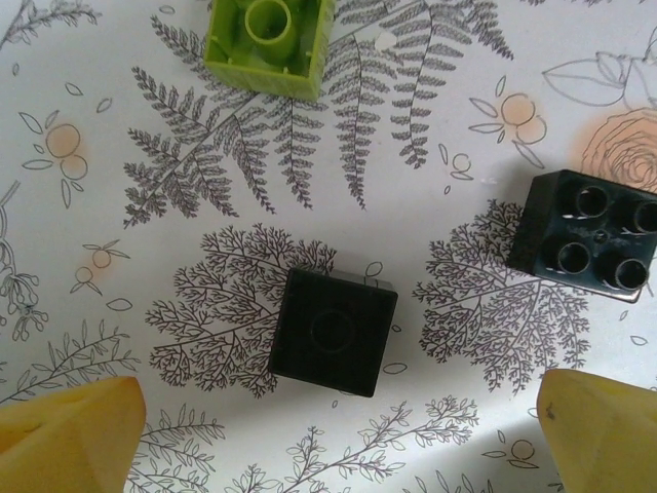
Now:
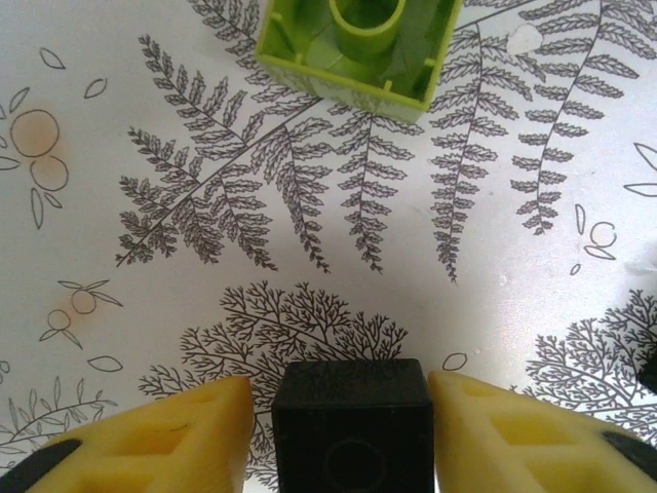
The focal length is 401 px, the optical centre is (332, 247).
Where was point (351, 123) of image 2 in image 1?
[279, 108]
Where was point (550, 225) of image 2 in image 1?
[424, 160]
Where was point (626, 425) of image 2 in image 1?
[506, 302]
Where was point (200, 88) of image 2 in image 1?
[175, 97]
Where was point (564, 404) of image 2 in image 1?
[458, 291]
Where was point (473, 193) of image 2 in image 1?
[368, 145]
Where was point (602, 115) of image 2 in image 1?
[444, 82]
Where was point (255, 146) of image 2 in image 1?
[215, 131]
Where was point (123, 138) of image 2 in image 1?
[125, 136]
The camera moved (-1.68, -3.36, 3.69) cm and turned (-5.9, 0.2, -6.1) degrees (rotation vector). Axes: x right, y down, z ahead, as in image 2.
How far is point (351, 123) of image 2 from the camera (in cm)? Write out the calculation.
In image 1: (279, 108)
Lens distortion: small
Without the rotation = (279, 108) rotated by (5.9, -0.2, 6.1) degrees = (293, 55)
Disparity in y = 55 - 123 = -68 px
Pixels from centre = 55 - 247 = -192 px
Depth = (focal length · move down - pixels from centre · move ahead) / disparity = (401 · (-3.36) - (-192) · 3.69) / (-68) = (-1347.36 - (-708.48)) / (-68) = -638.88 / (-68) = 9.4 cm
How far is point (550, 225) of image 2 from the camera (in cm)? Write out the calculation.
In image 1: (424, 160)
Lens distortion: small
Without the rotation = (424, 160) rotated by (5.9, -0.2, 6.1) degrees = (436, 126)
Disparity in x = 436 - 550 = -114 px
Pixels from centre = 436 - 332 = 104 px
Depth = (focal length · move right - pixels from centre · move ahead) / disparity = (401 · (-1.68) - 104 · 3.69) / (-114) = (-673.68 - 383.76) / (-114) = -1057.44 / (-114) = 9.3 cm
